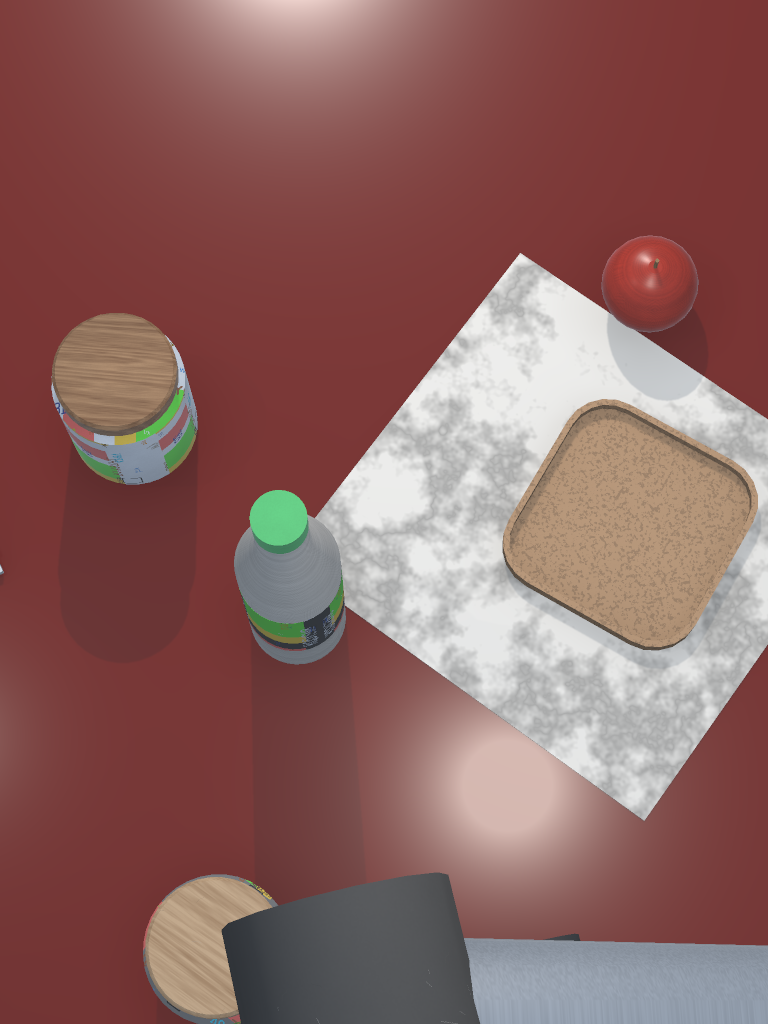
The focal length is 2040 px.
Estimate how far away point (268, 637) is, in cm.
121.5
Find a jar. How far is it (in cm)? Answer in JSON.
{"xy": [198, 946], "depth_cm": 113.0}
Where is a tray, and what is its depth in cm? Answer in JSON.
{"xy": [630, 524], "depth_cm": 129.3}
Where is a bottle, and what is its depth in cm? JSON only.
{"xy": [290, 580], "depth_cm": 111.2}
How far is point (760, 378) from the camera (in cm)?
132.4
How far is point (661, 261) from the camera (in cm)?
128.5
